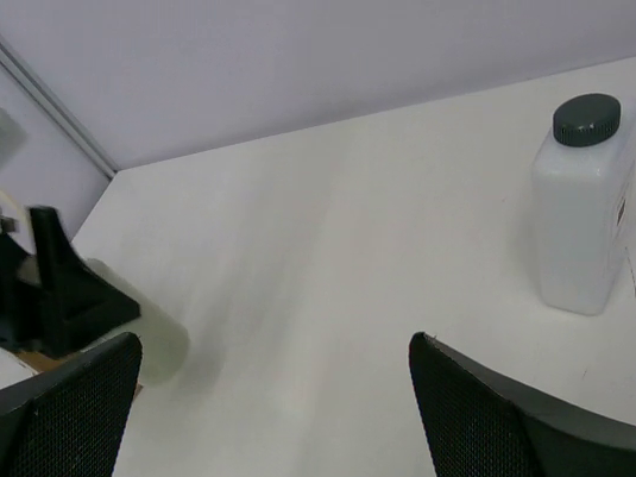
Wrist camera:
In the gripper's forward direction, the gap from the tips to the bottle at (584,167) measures 15.0 centimeters.
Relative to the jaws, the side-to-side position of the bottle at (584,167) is 18.5 centimeters right.
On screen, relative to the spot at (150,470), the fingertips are higher.
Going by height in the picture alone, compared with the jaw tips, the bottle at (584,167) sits higher.
